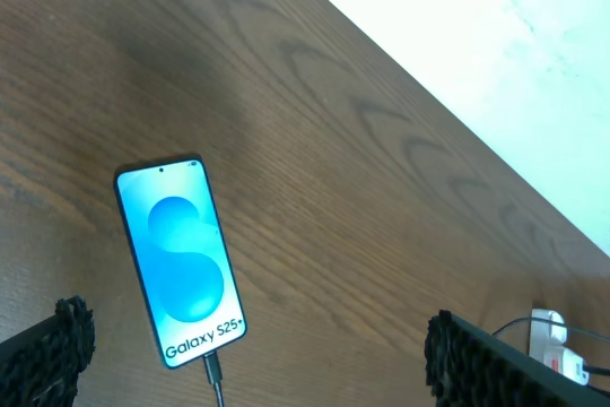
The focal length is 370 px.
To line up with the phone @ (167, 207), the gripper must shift left.
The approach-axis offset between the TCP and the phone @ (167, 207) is 190 mm.
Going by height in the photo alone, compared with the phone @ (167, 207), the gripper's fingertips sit lower.
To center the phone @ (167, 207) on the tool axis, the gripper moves 73 mm left and 59 mm down.
